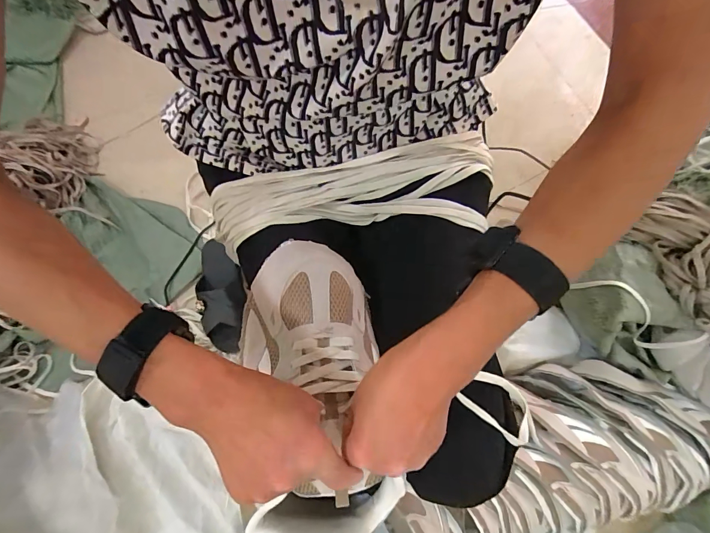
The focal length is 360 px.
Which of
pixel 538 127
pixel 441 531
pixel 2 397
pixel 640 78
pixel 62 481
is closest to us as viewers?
pixel 640 78

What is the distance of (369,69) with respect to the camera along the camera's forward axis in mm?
237

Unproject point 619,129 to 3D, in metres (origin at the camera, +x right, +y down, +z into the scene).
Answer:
(0.146, -0.076, 0.200)

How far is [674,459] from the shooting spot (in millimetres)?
484

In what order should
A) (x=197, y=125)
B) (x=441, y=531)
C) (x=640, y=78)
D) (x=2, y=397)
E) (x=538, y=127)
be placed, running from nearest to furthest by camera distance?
1. (x=640, y=78)
2. (x=197, y=125)
3. (x=441, y=531)
4. (x=2, y=397)
5. (x=538, y=127)

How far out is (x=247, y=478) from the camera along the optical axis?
0.222m

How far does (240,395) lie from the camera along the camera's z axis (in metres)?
0.226

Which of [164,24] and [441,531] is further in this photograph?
[441,531]

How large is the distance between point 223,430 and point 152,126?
0.804 metres

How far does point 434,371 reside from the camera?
218mm

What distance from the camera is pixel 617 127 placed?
20.1cm

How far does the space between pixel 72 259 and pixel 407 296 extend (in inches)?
11.28

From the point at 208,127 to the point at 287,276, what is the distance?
168mm

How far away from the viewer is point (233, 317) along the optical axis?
0.630 metres

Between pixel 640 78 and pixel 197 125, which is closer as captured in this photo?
pixel 640 78

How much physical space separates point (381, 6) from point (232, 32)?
0.294ft

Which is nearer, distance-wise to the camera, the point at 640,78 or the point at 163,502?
the point at 640,78

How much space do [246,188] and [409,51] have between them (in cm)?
19.9

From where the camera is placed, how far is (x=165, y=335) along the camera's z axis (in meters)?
0.219

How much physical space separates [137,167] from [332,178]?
2.094 ft

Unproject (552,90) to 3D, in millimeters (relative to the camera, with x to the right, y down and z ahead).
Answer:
(459, -411, 840)

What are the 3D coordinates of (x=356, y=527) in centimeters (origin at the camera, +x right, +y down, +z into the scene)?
(0.1, 21.8, 29.9)

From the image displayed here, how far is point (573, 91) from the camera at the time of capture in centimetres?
81.8
